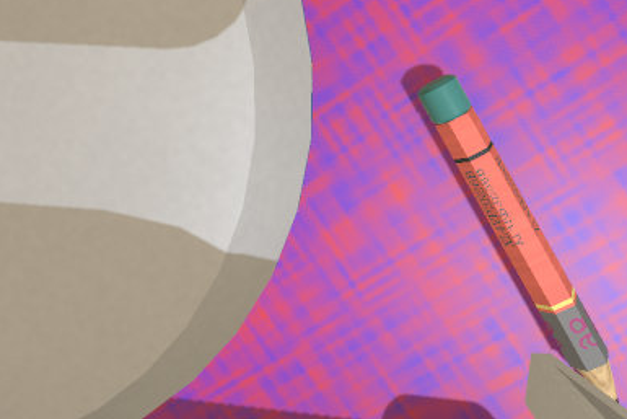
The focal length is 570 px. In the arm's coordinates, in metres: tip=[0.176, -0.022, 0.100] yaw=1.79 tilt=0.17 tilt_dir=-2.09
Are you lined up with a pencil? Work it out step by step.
Pencil: pixel (517, 230)
Going straight down, the gripper lands at: (293, 236)
Error right in the picture: about 0.058 m
Error up in the picture: about 0.007 m
Picture right, in the arm's axes = (cos(yaw), sin(yaw)) = (cos(1.79), sin(1.79)) = (-0.217, 0.976)
Picture up, in the arm's axes = (-sin(yaw), cos(yaw)) = (-0.976, -0.217)
Move = error right * picture right + error up * picture up = 0.058 * (-0.217, 0.976) + 0.007 * (-0.976, -0.217) = (-0.019, 0.055) m
Target = tip + move = (0.176, -0.022) + (-0.019, 0.055) = (0.157, 0.033) m
Distance to move = sqrt((-0.019)^2 + 0.055^2) = 0.058 m
Lined up (within 0.02 m)? 0.058 >= 0.02, so no
